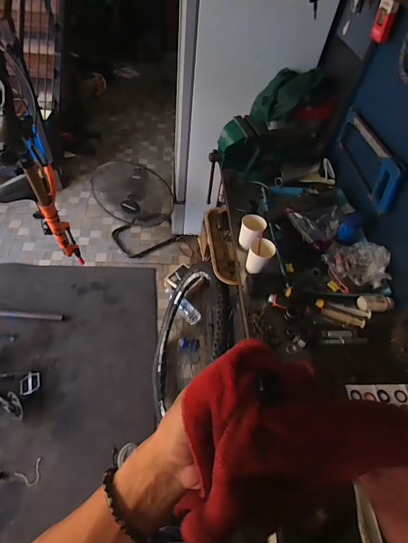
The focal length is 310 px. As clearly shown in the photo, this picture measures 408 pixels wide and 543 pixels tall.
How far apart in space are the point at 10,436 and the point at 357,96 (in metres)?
1.896

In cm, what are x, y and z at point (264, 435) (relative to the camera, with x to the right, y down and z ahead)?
(4.6, 12.5, 24.0)

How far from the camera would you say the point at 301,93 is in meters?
1.206

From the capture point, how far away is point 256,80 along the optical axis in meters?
1.343

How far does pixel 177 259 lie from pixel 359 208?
4.145ft

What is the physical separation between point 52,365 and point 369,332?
1.404 m

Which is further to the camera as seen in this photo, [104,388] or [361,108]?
[104,388]

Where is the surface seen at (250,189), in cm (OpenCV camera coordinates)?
(16.8, -29.9, 114.0)

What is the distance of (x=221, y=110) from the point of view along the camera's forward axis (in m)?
1.449

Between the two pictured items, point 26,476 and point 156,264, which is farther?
point 156,264

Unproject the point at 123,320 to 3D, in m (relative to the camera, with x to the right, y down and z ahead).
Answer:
(-0.455, 0.275, 1.739)

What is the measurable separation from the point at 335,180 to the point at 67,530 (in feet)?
3.997

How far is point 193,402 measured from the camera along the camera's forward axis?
261 millimetres

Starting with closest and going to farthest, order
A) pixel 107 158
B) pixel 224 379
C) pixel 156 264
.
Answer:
pixel 224 379
pixel 156 264
pixel 107 158

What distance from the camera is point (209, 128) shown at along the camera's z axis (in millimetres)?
1522

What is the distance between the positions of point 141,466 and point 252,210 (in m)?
0.818

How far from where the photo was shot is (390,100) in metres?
0.866

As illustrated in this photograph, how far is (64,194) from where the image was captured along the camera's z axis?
2272mm

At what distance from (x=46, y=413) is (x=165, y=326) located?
26.82 inches

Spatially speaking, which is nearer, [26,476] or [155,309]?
[26,476]

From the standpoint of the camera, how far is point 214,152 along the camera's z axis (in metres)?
1.088

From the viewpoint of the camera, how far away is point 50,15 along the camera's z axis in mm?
2028

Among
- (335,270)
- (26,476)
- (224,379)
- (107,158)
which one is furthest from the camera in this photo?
(107,158)
